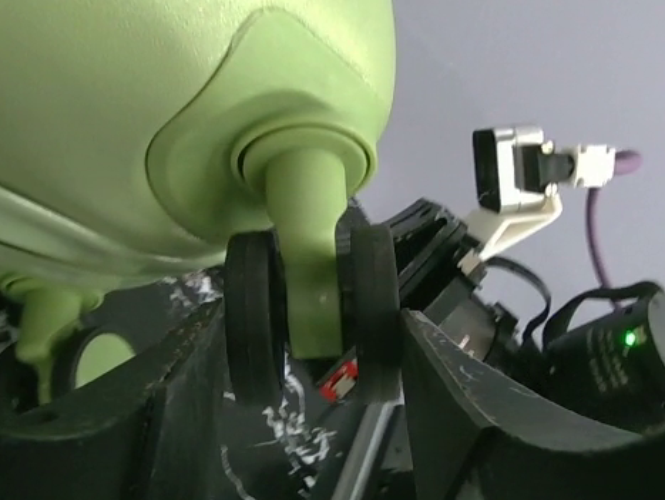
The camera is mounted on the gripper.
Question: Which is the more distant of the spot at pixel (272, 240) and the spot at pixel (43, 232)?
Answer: The spot at pixel (43, 232), it's more distant.

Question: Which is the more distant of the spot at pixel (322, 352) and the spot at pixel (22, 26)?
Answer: The spot at pixel (322, 352), it's more distant.

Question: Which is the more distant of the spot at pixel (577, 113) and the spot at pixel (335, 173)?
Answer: The spot at pixel (577, 113), it's more distant.

